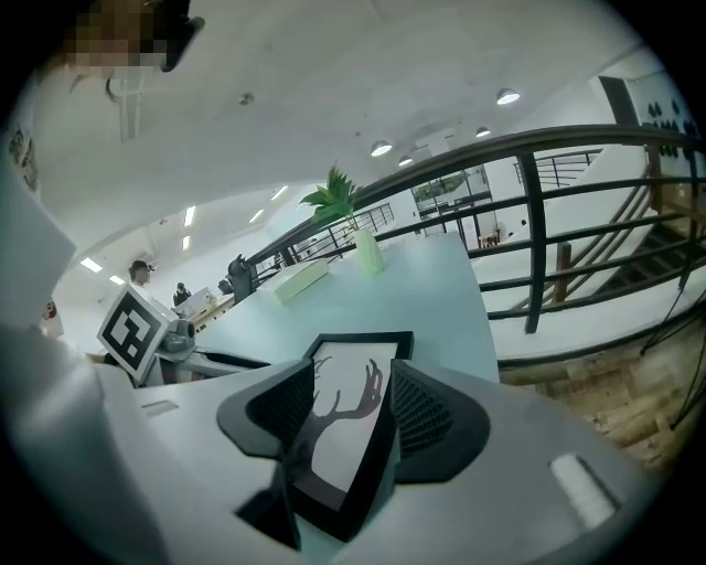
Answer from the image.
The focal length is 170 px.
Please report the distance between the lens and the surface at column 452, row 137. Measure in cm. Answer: It's about 376.4 cm away.
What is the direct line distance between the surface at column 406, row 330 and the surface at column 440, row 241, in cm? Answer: My estimate is 37.6 cm.
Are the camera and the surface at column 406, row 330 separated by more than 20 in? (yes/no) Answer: No.
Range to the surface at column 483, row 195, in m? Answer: 4.516 m.
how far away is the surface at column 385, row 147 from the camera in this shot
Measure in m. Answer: Estimated at 3.062 m.
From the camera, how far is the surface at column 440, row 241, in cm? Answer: Its depth is about 47.0 cm.
